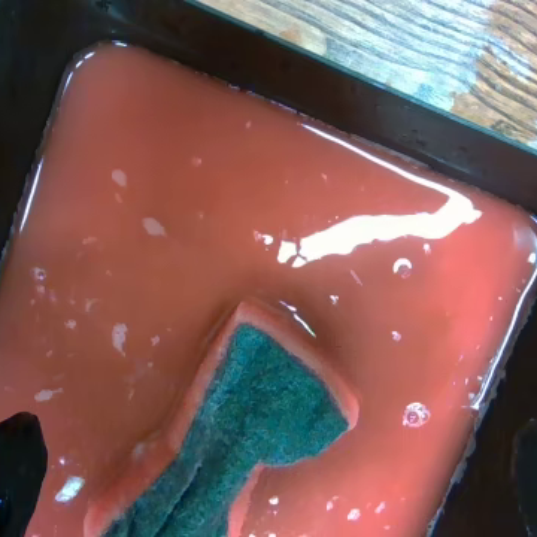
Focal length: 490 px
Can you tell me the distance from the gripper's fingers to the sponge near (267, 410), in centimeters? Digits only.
4.5

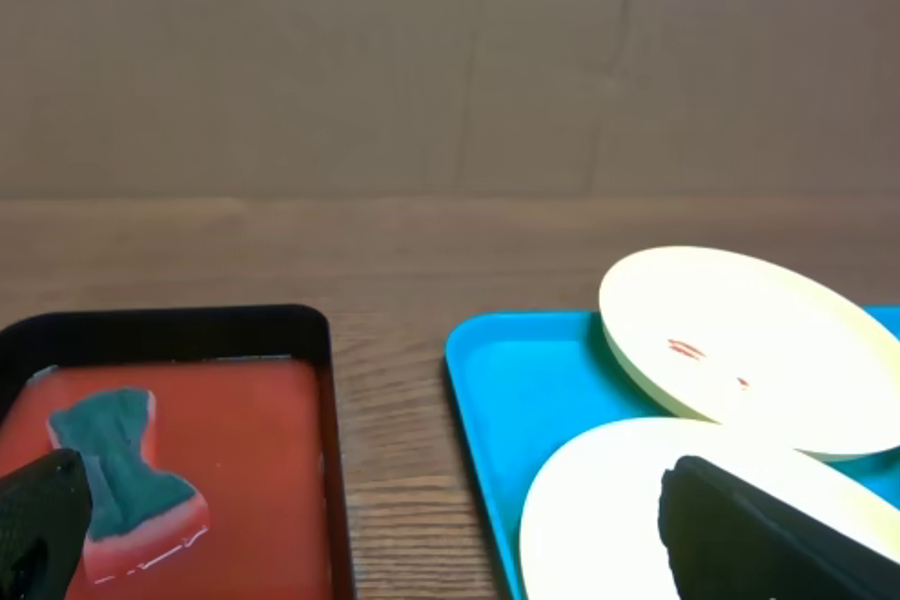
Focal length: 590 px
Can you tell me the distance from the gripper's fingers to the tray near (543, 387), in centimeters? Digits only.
29.2

